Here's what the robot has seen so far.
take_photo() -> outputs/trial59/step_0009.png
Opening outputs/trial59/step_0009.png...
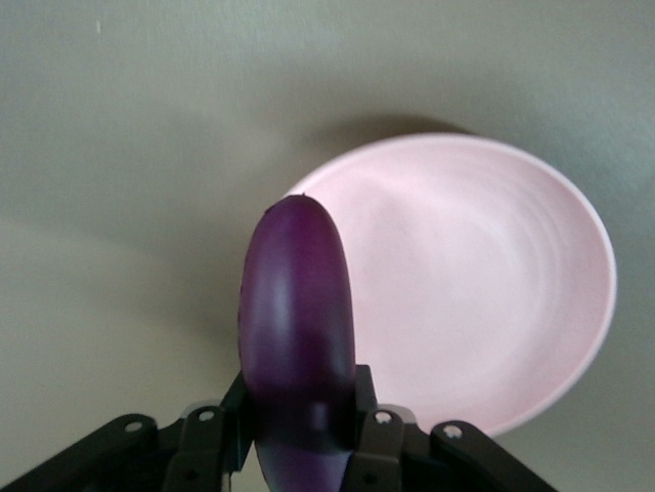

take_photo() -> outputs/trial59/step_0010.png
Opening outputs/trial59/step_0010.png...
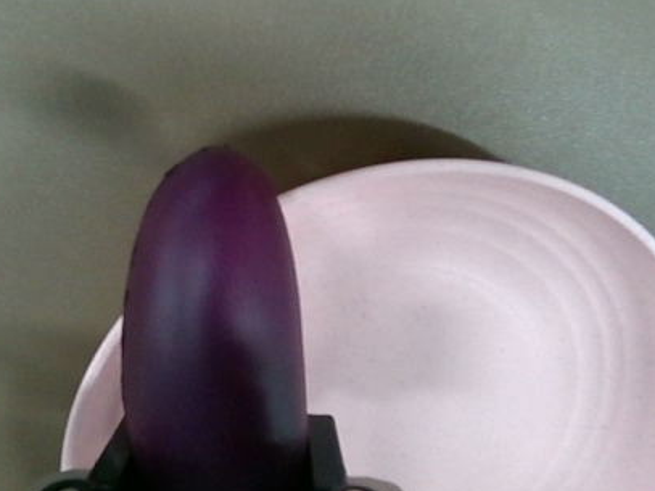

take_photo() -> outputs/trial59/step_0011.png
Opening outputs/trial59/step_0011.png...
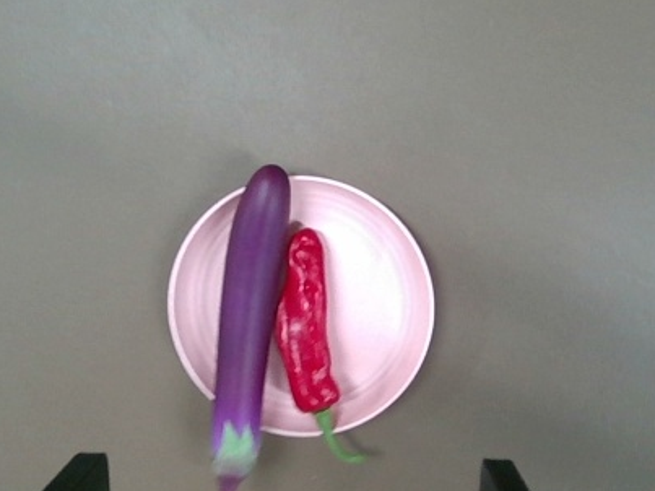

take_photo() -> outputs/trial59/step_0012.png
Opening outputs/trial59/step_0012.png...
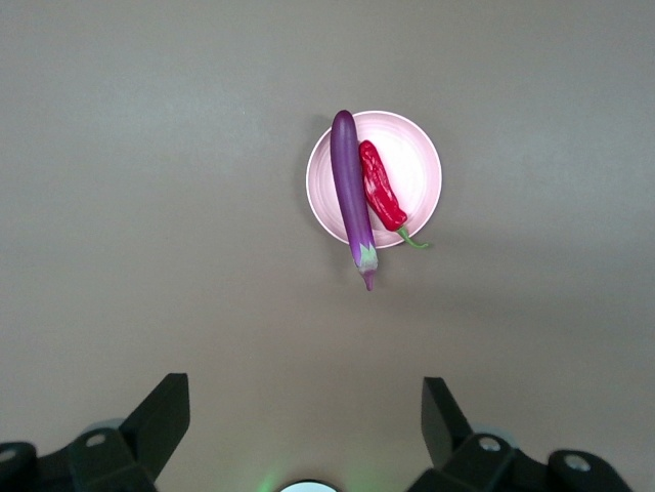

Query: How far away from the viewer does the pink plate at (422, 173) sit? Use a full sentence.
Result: The range from the camera to the pink plate at (422, 173) is 23.4in.
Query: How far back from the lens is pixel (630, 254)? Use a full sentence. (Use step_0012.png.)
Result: Pixel (630, 254) appears at a camera distance of 25.0in.
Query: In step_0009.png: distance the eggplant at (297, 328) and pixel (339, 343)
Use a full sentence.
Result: The estimated distance from pixel (339, 343) to the eggplant at (297, 328) is 0.6in.
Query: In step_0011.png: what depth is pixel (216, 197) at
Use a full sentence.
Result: The camera is separated from pixel (216, 197) by 19.2in.
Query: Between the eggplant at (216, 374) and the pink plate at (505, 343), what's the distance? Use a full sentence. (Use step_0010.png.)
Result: The distance from the eggplant at (216, 374) to the pink plate at (505, 343) is 4.9in.
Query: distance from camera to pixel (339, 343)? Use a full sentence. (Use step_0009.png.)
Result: Pixel (339, 343) sits 4.7in from the camera.
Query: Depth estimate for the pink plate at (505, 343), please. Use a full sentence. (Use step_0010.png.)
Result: The pink plate at (505, 343) has a depth from the camera of 8.2in.
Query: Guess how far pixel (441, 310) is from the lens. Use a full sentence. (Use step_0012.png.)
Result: From where the picture was taken, pixel (441, 310) is about 25.4in away.
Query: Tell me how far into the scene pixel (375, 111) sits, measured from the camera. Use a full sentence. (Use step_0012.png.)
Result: From the lens, pixel (375, 111) is about 23.0in away.
